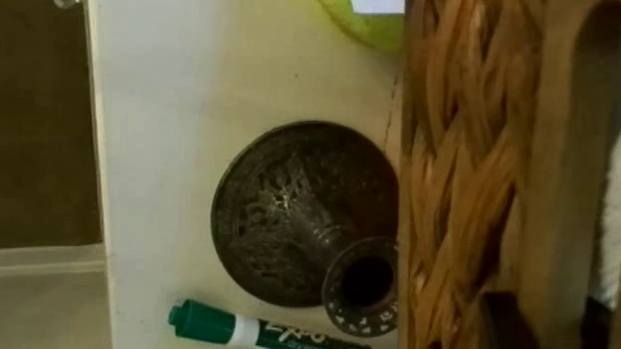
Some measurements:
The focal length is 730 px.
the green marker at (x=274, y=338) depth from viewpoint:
35 cm
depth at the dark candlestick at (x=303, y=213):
33 cm
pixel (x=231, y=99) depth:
33 cm
